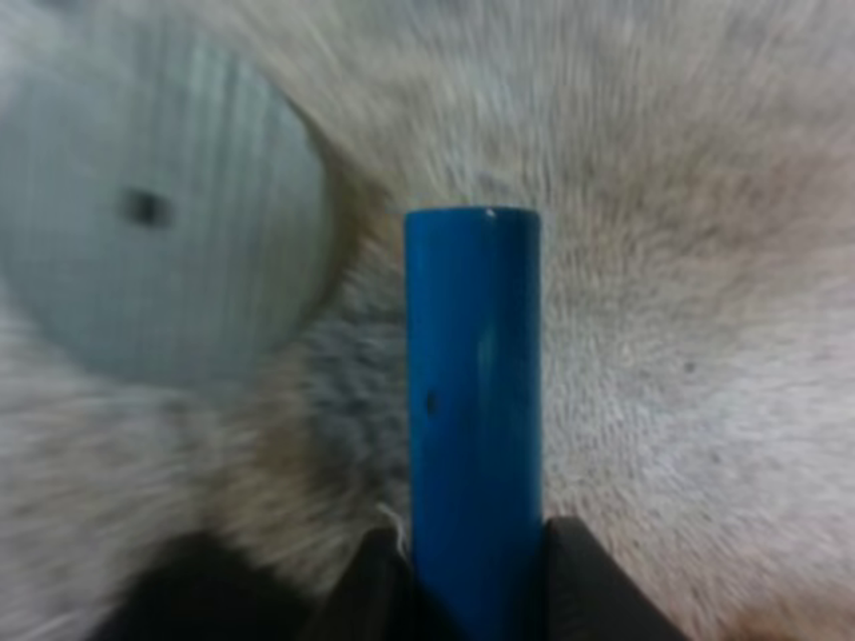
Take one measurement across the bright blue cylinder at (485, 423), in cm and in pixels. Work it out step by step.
Physical size ≈ 1.3 cm
Opposite edges: (410, 424), (539, 423)
Apparent size = √((539 - 410)² + (424 - 423)²) = 129 px
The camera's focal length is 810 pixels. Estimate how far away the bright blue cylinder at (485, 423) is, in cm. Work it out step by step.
Distance from the camera = focal length · physical size / apparent size = 810 · 1.3 / 129 = 8.2 cm
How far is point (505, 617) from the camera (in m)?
0.085
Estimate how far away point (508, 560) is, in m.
0.084
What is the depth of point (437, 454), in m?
0.082
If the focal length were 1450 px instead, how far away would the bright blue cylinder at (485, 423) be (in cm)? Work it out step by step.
Distance from the camera = focal length · physical size / apparent size = 1450 · 1.3 / 129 = 14.6 cm
